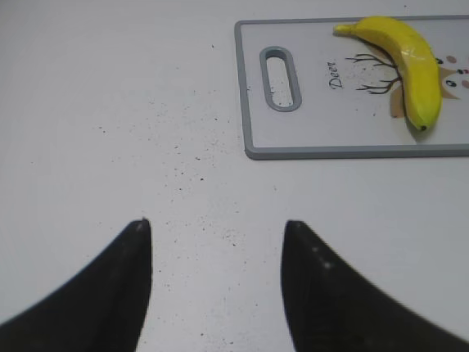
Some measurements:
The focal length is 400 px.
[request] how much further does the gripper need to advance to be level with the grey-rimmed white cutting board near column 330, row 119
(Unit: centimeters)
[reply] 31.3 centimeters
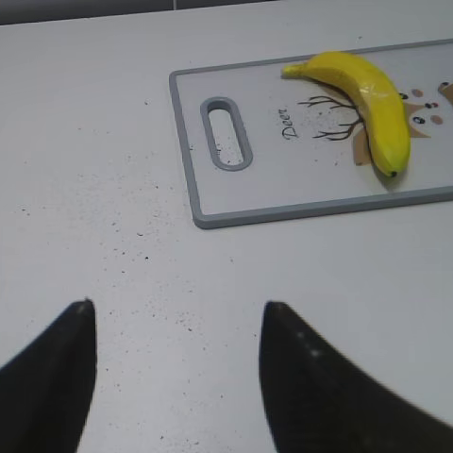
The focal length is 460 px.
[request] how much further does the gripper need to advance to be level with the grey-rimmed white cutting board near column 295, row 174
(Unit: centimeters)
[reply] 31.8 centimeters
